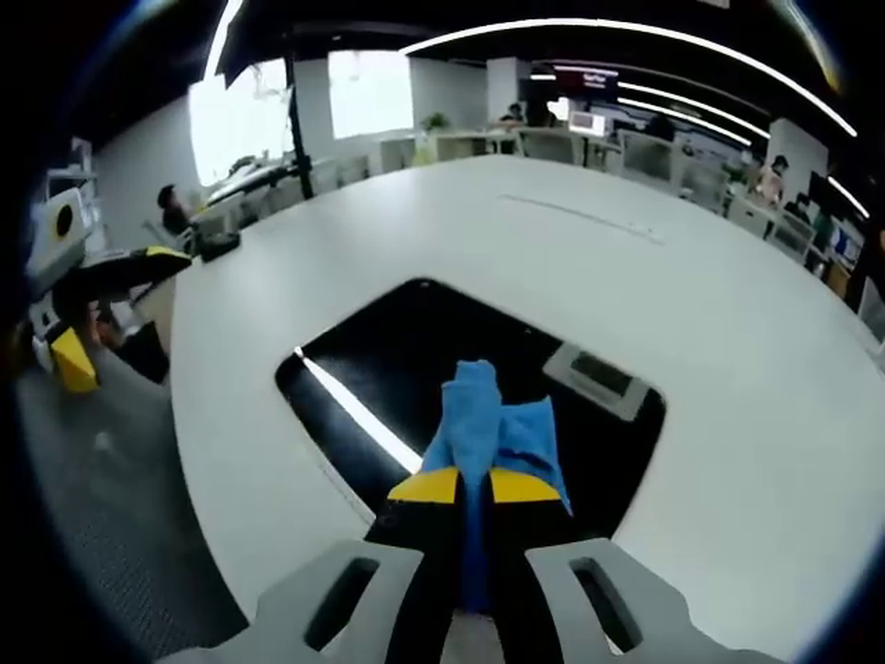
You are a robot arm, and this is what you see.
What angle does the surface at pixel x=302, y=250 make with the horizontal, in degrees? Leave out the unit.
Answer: 0
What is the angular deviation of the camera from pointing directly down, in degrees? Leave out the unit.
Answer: 49
